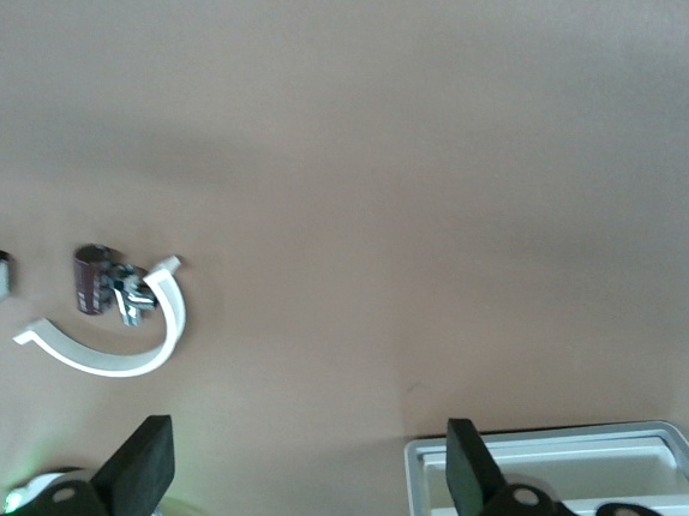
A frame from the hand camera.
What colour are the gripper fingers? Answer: The gripper fingers are black.
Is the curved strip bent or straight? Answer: The strip is bent into a hook-like curve.
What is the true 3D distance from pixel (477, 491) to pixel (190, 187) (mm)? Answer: Close to 334 mm.
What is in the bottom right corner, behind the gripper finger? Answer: It is a shallow tray or bin with a raised rim.
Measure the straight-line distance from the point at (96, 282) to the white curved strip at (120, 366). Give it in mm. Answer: 112 mm or so.
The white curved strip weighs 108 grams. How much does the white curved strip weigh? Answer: 108 grams
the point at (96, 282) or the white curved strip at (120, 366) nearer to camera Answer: The point at (96, 282) is the nearer one.
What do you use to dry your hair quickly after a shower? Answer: A hair dryer
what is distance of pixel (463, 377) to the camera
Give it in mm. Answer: Its depth is about 476 mm.
